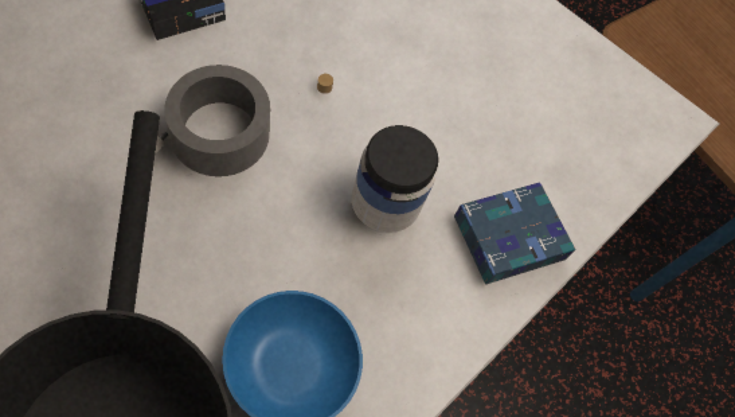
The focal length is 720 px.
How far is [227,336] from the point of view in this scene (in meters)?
0.632

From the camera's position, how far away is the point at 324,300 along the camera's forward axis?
659 millimetres

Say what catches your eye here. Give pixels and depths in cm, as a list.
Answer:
- box (180, 0): 78.5 cm
- jar (394, 178): 64.6 cm

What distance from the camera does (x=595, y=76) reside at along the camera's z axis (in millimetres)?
853

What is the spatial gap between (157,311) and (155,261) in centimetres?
5.0

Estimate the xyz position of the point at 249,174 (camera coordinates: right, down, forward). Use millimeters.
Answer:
(-122, -35, 737)

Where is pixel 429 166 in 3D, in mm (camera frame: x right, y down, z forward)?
(55, -38, 656)

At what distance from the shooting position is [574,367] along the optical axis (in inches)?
60.93

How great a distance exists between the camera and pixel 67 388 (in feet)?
2.024

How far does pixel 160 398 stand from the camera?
0.625 metres

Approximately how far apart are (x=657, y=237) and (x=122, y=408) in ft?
4.596

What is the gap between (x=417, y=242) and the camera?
0.730 meters

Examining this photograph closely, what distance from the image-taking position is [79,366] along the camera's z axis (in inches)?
24.66
